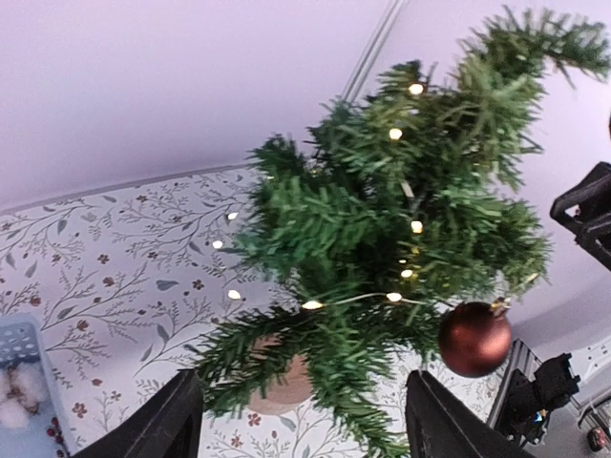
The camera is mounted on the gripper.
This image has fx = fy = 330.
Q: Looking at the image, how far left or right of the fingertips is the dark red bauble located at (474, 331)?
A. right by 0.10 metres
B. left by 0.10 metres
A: A. right by 0.10 metres
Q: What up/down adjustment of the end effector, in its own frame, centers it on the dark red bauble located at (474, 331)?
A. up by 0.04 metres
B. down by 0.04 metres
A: B. down by 0.04 metres
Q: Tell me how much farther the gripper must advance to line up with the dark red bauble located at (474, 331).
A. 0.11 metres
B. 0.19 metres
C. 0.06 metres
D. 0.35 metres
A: C. 0.06 metres
